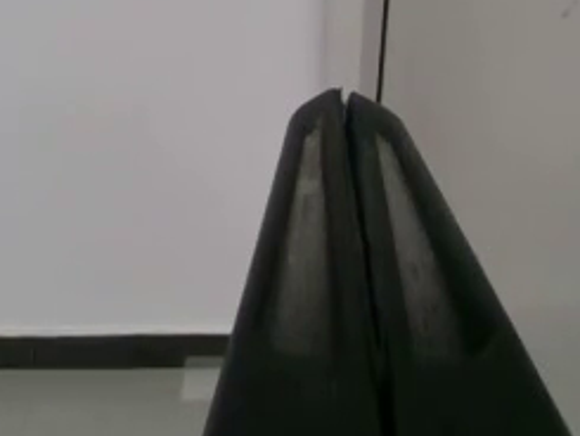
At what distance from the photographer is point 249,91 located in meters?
0.746

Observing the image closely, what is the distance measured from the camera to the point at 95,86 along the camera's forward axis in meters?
0.737

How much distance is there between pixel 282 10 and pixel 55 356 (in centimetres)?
60.3

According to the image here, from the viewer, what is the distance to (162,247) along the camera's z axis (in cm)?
91.0

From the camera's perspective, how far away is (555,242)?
484mm

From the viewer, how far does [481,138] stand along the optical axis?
414mm

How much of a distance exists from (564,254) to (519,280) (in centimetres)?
3.4

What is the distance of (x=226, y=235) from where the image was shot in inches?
35.38

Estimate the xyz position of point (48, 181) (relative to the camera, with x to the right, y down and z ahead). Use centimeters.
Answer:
(-26.3, -4.0, 82.7)

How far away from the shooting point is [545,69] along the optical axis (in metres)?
0.384

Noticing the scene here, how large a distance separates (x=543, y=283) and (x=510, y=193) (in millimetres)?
95

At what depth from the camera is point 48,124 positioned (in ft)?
2.525

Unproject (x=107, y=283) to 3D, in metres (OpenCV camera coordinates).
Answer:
(-0.227, 0.079, 0.955)

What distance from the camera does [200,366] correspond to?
41.81 inches

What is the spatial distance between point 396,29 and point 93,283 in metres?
0.683

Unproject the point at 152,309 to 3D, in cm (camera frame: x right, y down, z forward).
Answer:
(-17.8, 11.5, 99.7)
